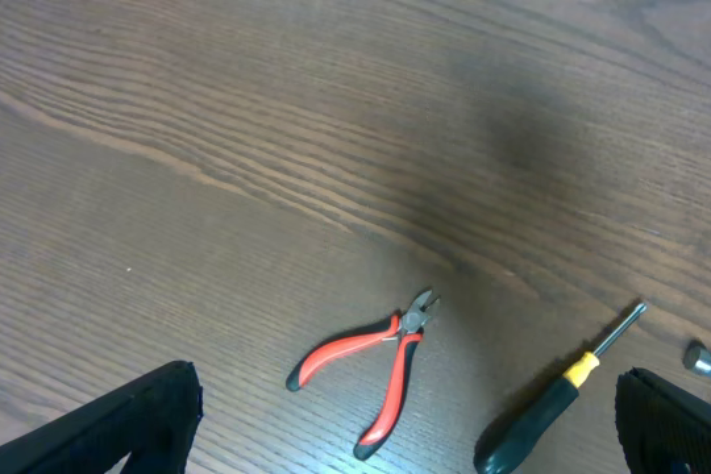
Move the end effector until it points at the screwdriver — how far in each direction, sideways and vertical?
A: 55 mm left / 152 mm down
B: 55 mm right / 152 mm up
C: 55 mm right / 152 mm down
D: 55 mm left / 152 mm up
C
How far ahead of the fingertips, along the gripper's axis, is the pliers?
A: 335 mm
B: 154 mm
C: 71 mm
B
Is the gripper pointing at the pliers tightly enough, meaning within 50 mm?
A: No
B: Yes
A
